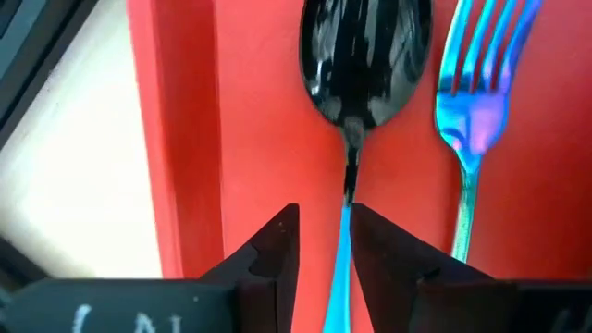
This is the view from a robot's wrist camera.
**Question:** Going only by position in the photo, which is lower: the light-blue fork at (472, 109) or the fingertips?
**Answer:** the fingertips

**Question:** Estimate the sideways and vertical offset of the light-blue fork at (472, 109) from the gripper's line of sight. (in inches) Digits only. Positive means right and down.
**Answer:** (2.0, -1.6)

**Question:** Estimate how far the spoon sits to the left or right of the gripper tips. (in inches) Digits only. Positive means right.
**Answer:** 0.4

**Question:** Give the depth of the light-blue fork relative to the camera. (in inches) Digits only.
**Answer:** 4.1

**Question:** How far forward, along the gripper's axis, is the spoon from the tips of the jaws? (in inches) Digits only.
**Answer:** 0.3

